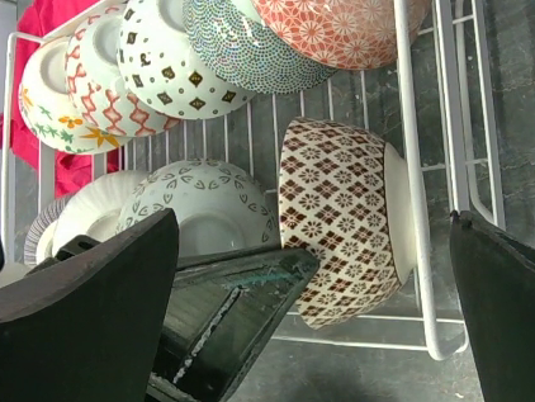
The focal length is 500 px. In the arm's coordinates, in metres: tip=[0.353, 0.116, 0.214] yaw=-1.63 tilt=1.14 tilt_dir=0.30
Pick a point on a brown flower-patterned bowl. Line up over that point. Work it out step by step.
Brown flower-patterned bowl: at (345, 207)
Where the gripper would land: (406, 228)
Error right in the picture: about -0.032 m
Error up in the picture: about 0.010 m
Picture right, in the arm's axes = (cos(yaw), sin(yaw)) = (cos(-1.63), sin(-1.63)) = (-0.059, -0.998)
Picture up, in the arm's axes = (-sin(yaw), cos(yaw)) = (0.998, -0.059)
Move = error right * picture right + error up * picture up = -0.032 * (-0.059, -0.998) + 0.010 * (0.998, -0.059) = (0.012, 0.031) m
Target = tip + move = (0.353, 0.116) + (0.012, 0.031) = (0.365, 0.147) m
Distance to move = sqrt(0.012^2 + 0.031^2) = 0.033 m
Lined up before moving (within 0.02 m)? 0.033 >= 0.02, so no
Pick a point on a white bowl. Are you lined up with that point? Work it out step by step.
White bowl: at (103, 99)
Where the gripper would land: (406, 228)
Error right in the picture: about -0.261 m
Error up in the picture: about 0.101 m
Picture right, in the arm's axes = (cos(yaw), sin(yaw)) = (cos(-1.63), sin(-1.63)) = (-0.059, -0.998)
Picture up, in the arm's axes = (-sin(yaw), cos(yaw)) = (0.998, -0.059)
Move = error right * picture right + error up * picture up = -0.261 * (-0.059, -0.998) + 0.101 * (0.998, -0.059) = (0.116, 0.255) m
Target = tip + move = (0.353, 0.116) + (0.116, 0.255) = (0.469, 0.371) m
Distance to move = sqrt(0.116^2 + 0.255^2) = 0.280 m
Lined up (within 0.02 m)? 0.280 >= 0.02, so no
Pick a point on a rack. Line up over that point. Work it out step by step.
Rack: at (218, 137)
Where the gripper would land: (406, 228)
Error right in the picture: about -0.264 m
Error up in the picture: about 0.090 m
Picture right, in the arm's axes = (cos(yaw), sin(yaw)) = (cos(-1.63), sin(-1.63)) = (-0.059, -0.998)
Picture up, in the arm's axes = (-sin(yaw), cos(yaw)) = (0.998, -0.059)
Move = error right * picture right + error up * picture up = -0.264 * (-0.059, -0.998) + 0.090 * (0.998, -0.059) = (0.105, 0.258) m
Target = tip + move = (0.353, 0.116) + (0.105, 0.258) = (0.458, 0.374) m
Distance to move = sqrt(0.105^2 + 0.258^2) = 0.279 m
Lined up before moving (within 0.02 m)? 0.279 >= 0.02, so no
